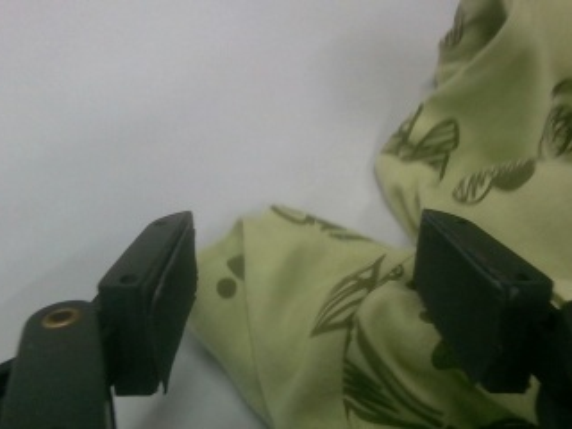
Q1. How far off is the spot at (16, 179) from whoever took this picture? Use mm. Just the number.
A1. 131

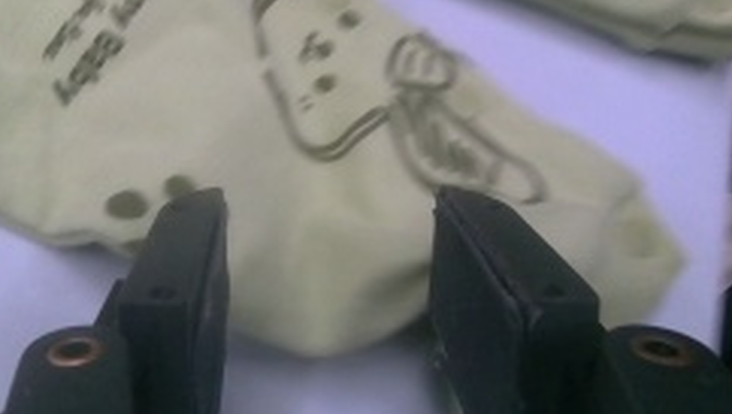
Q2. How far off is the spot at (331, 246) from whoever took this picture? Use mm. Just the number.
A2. 136

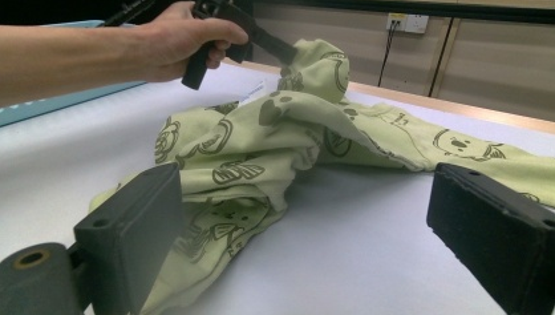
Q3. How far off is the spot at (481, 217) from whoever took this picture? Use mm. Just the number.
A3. 72

